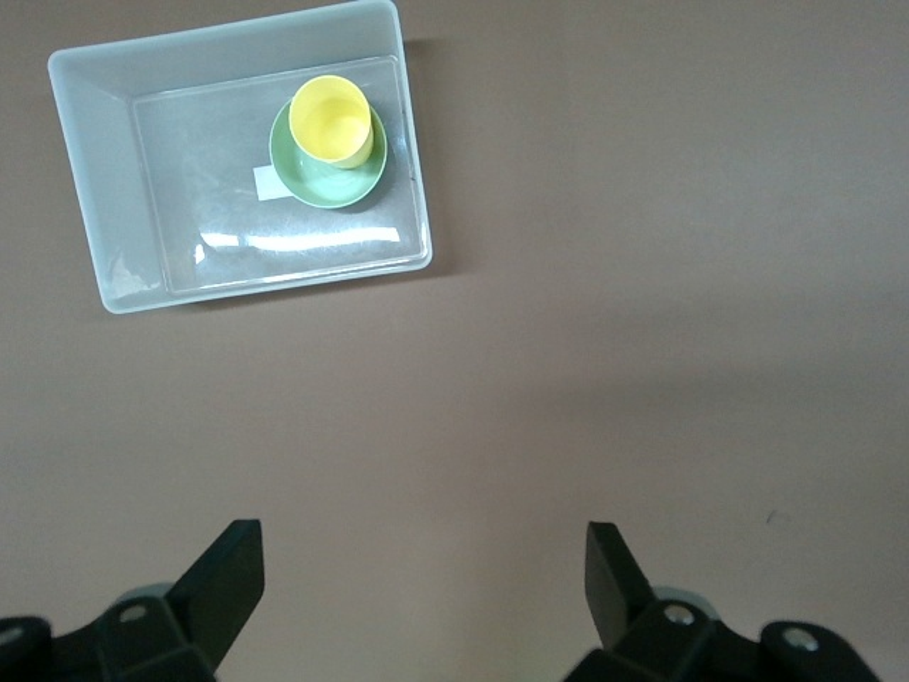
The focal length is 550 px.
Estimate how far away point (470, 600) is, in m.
0.662
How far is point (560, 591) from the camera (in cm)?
65.9
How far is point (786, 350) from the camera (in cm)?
61.6
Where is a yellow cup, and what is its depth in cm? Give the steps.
Pixel: (330, 110)
Endpoints: (330, 76), (330, 164)
Size in pixels = 164 - 76 = 88 px
True size ≈ 8.3 cm
Distance from the camera = focal length × true size / size in pixels = 550 × 8.3 / 88 = 51.9 cm
